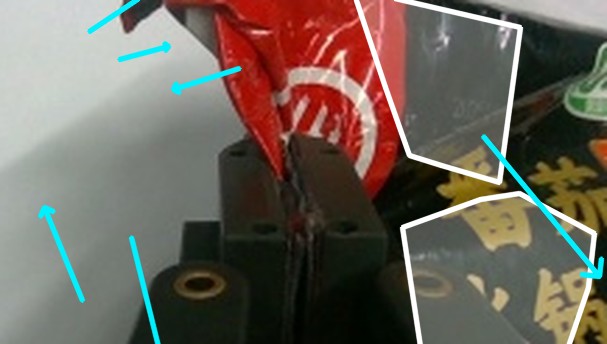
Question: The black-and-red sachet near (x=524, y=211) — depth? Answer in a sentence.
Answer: The depth is 125 mm.

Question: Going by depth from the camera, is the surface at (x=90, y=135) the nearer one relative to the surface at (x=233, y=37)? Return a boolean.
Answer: False

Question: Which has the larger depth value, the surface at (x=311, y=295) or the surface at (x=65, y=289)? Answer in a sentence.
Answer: The surface at (x=65, y=289) is further.

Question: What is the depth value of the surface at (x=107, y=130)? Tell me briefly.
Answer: Roughly 184 mm.

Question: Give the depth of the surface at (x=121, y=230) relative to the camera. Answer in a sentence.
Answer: I'd say 168 mm.

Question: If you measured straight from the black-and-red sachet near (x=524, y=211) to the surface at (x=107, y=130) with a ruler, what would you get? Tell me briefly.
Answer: Looks like 121 mm.

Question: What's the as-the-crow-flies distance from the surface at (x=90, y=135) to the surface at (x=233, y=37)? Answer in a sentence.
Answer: I'd say 95 mm.

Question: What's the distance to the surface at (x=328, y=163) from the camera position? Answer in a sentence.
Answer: Its depth is about 99 mm.

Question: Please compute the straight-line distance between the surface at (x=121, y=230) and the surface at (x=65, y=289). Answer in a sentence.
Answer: I'd say 22 mm.

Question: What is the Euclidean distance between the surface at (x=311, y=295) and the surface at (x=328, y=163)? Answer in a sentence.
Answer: My estimate is 25 mm.

